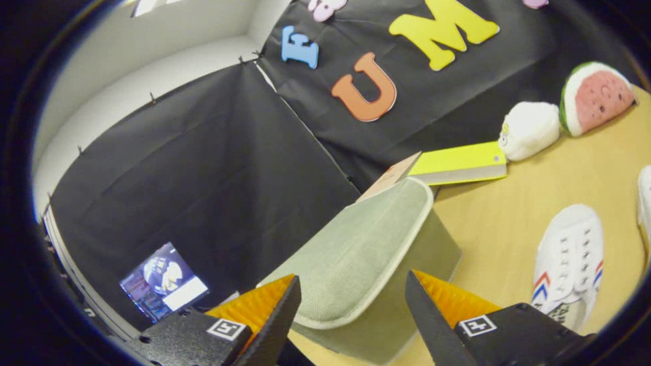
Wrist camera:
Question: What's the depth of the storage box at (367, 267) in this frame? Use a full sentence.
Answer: The depth of the storage box at (367, 267) is 7.5 inches.

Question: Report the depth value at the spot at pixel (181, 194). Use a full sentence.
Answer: The depth of the spot at pixel (181, 194) is 38.1 inches.

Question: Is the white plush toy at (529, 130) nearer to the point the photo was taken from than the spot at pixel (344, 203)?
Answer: Yep.

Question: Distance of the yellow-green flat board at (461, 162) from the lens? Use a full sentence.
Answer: In camera coordinates, the yellow-green flat board at (461, 162) has a depth of 17.9 inches.

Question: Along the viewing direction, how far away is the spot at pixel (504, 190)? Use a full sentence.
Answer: Seen from the camera, the spot at pixel (504, 190) lies at a depth of 12.6 inches.

